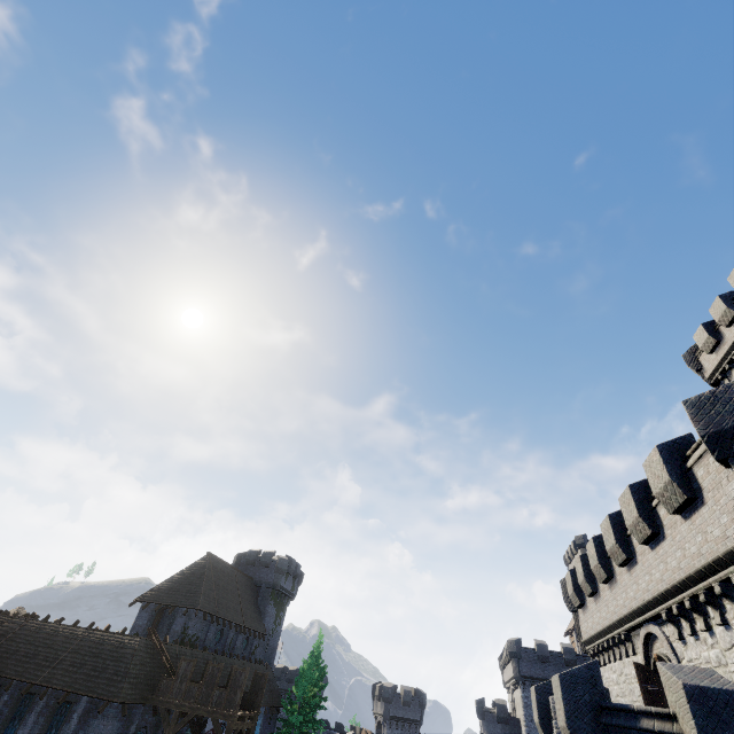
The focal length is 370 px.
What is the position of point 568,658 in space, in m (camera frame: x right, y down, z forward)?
(24.06, 34.89, 43.88)

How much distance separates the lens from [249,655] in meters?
41.4

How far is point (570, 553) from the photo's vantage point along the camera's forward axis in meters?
60.5

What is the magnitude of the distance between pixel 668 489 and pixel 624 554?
5.56 m

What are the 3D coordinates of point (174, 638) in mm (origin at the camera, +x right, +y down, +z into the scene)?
(-16881, 23835, 32250)

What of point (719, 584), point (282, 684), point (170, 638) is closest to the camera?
point (719, 584)

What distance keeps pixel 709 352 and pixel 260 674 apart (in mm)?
39045

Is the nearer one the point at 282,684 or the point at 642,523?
the point at 642,523

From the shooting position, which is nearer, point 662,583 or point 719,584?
point 719,584

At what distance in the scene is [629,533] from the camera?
15.4 meters

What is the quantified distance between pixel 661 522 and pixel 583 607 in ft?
42.6

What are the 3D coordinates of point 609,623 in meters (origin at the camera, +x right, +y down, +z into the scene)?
(11.87, 12.54, 17.95)

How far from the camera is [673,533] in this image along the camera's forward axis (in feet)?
40.2

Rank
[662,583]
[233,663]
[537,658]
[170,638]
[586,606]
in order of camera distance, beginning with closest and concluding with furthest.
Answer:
[662,583] < [586,606] < [170,638] < [233,663] < [537,658]

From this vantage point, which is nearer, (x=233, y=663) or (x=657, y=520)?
(x=657, y=520)

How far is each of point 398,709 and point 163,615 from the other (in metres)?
38.6

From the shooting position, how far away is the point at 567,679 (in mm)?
11242

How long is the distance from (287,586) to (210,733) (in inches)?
1041

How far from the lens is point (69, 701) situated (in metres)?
22.8

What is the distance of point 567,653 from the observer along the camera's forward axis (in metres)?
44.2

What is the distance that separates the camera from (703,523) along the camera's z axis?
422 inches

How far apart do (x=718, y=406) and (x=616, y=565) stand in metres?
11.2

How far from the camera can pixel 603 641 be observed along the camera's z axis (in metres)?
19.2
